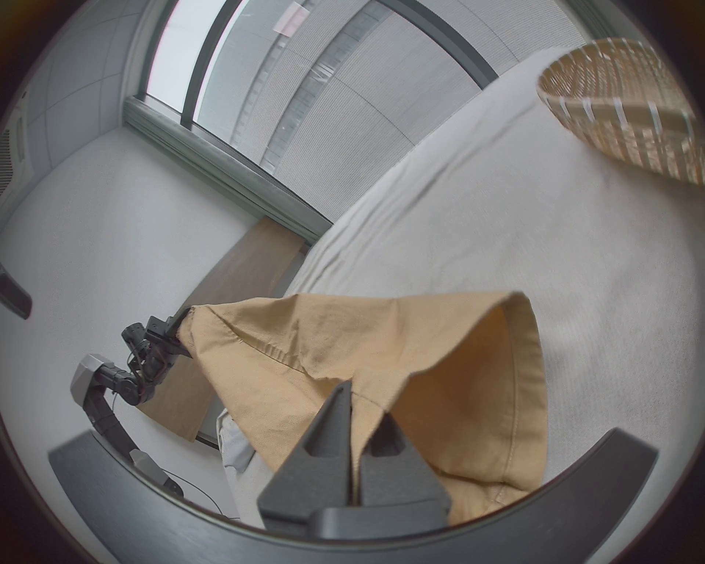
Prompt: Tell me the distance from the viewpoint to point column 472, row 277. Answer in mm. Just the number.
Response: 171

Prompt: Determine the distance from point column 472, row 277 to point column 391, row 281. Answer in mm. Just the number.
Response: 138

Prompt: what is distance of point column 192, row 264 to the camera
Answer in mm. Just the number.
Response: 953

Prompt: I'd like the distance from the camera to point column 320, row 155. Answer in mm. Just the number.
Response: 1138

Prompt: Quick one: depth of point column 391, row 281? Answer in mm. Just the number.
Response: 297

